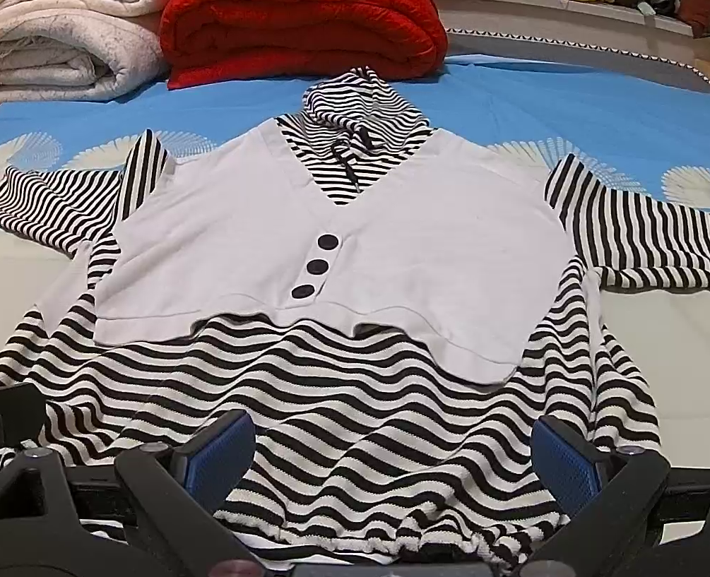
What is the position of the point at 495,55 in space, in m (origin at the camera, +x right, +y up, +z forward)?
(0.324, 0.554, 1.129)

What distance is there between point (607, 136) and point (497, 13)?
75.0 cm

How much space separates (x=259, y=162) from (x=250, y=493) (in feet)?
1.568

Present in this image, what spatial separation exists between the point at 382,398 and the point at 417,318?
0.081m

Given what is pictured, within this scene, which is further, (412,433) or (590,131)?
(590,131)

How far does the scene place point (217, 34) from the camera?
0.946 meters

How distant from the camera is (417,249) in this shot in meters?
0.509

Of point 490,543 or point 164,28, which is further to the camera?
point 164,28

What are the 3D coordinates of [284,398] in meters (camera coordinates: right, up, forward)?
(-0.050, -0.077, 0.363)

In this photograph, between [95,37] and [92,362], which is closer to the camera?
[92,362]

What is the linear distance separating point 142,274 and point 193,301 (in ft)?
0.239

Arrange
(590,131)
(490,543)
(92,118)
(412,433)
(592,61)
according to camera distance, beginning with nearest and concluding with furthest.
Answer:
(490,543) → (412,433) → (590,131) → (92,118) → (592,61)

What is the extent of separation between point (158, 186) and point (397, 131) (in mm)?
337

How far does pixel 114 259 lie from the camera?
49.8cm

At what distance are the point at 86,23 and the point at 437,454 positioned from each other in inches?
42.91

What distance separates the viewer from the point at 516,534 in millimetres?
267

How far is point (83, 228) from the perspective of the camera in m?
0.555

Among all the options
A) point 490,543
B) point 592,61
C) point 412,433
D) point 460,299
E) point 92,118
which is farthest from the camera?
point 592,61

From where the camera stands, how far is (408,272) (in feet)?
1.578

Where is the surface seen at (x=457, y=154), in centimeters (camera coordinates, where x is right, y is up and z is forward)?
(13.4, 17.9, 67.5)

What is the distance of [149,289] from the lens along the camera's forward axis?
0.464 meters

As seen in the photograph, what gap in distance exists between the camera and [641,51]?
50.59 inches

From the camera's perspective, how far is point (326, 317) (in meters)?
0.428
